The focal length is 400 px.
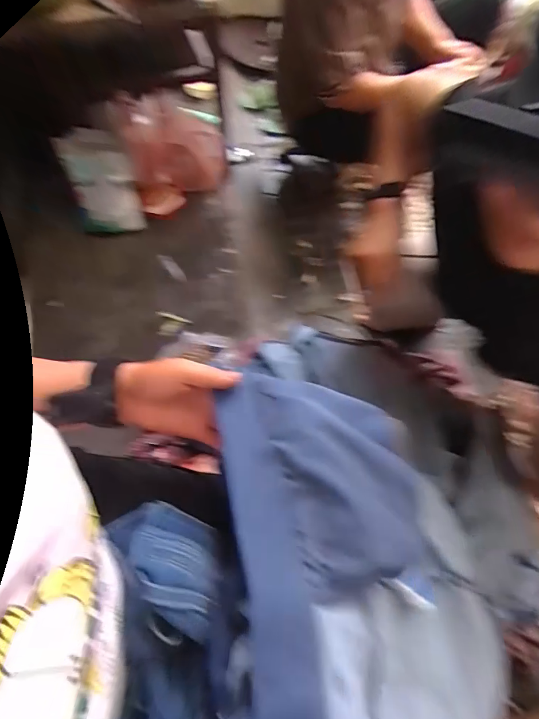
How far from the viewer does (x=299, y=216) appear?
119.5 centimetres

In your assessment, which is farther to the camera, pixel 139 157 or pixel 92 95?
pixel 139 157

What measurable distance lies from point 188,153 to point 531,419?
111.5cm

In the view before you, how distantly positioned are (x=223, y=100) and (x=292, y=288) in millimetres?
756

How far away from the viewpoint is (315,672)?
27.1cm

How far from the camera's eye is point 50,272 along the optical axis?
105.8cm

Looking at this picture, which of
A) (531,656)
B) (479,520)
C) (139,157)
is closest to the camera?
(479,520)

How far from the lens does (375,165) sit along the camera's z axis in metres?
1.13

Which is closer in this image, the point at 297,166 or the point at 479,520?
the point at 479,520

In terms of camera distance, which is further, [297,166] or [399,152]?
[297,166]

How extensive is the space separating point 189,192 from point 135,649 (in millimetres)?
1102

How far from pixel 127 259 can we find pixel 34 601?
0.99 m

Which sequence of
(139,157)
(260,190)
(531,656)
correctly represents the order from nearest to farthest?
(531,656) → (139,157) → (260,190)

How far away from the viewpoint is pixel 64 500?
0.889 ft

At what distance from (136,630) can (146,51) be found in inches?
38.30

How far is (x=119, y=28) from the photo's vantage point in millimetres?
780

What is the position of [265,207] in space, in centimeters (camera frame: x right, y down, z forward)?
(-1.3, -47.4, 126.2)

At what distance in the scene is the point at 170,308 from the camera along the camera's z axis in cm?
108.5

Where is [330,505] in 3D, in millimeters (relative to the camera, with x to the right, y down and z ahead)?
(50, 121, 334)

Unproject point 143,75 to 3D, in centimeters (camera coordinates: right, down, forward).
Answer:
(-27.4, -61.8, 87.8)

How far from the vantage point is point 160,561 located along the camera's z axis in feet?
1.15

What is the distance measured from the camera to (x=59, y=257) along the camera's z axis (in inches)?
41.97

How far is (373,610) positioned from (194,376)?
249 millimetres
